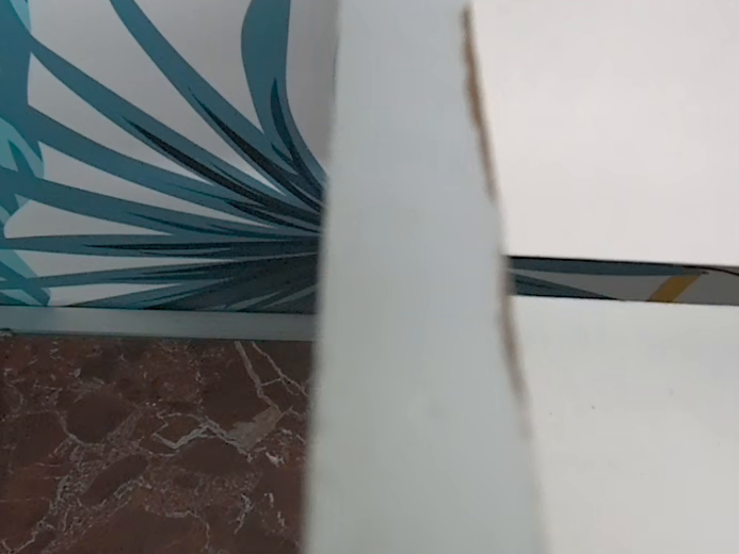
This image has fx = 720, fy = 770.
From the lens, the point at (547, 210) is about 143 mm away.
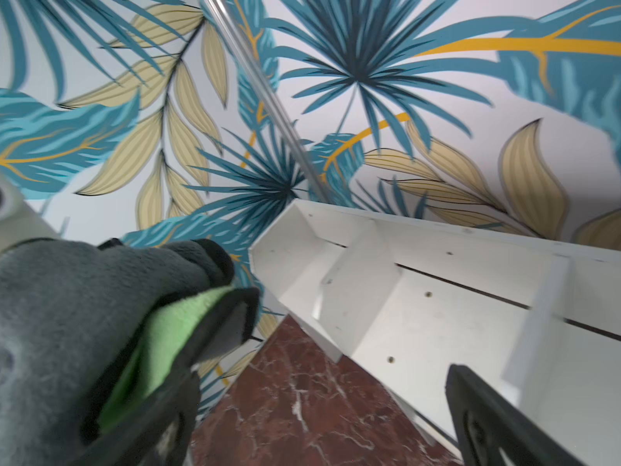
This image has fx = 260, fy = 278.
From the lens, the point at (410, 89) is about 445 mm away.
